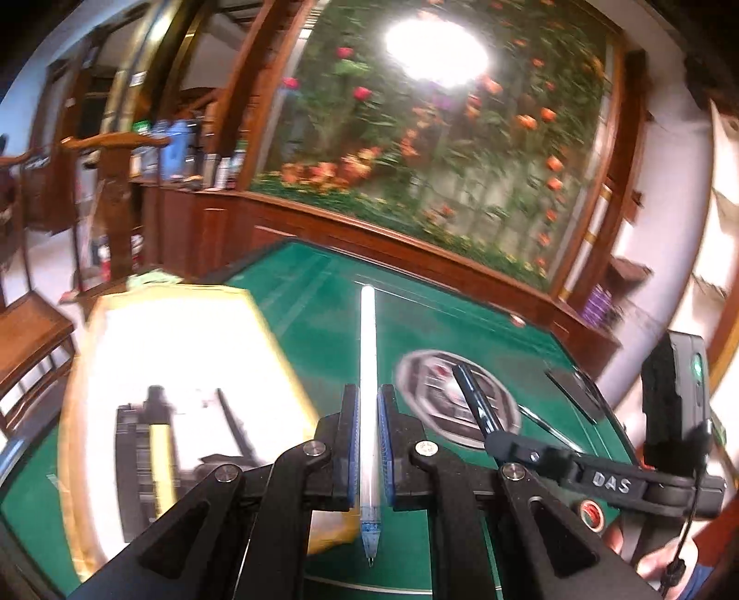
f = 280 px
depth at the black phone at pixel column 573, row 397 = 0.429 m
camera depth of the silver pen at pixel column 550, row 427 = 0.342 m
depth at the surface at column 177, row 436 = 0.162 m
